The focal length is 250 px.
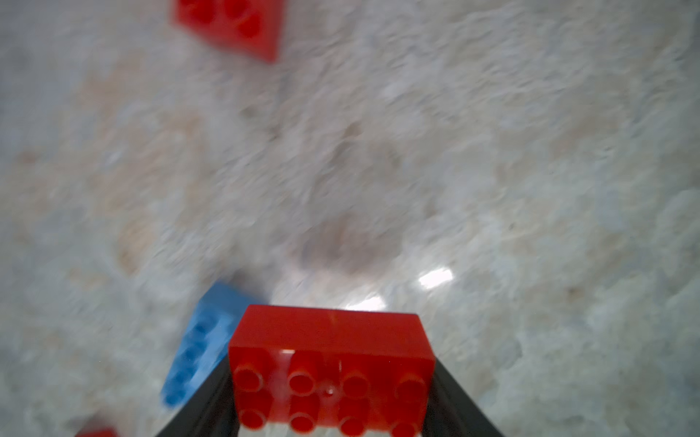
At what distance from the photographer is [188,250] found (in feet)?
0.416

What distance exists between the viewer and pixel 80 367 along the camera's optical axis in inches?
6.02

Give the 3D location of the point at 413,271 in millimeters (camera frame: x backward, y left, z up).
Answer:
(-124, -39, -25)

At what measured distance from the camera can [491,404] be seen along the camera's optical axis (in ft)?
0.478

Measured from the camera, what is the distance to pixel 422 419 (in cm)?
6.6

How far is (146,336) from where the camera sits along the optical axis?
0.144 m

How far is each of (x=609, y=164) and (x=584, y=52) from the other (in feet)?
0.148

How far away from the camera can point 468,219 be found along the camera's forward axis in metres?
0.115

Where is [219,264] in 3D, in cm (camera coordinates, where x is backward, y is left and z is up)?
(-12.8, 6.0, -2.2)

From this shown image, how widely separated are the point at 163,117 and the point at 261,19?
0.193 feet

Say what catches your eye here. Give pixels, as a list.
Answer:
- long red brick (330,363)

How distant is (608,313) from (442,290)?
0.085 metres

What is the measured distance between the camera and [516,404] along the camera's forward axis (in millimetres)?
145

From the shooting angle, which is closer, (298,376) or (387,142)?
(298,376)

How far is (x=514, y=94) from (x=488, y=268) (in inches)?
2.89

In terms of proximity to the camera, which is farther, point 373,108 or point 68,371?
point 68,371

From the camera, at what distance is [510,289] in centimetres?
12.4

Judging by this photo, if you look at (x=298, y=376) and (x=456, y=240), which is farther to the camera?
(x=456, y=240)
